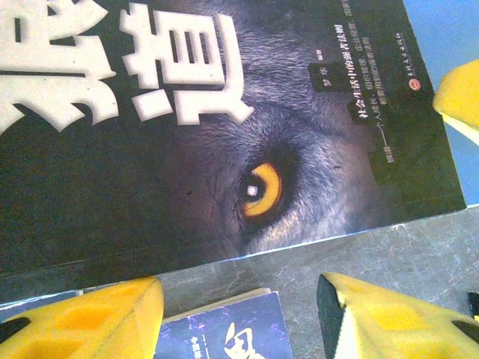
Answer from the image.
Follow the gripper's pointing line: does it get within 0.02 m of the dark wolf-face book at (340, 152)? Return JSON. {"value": false}
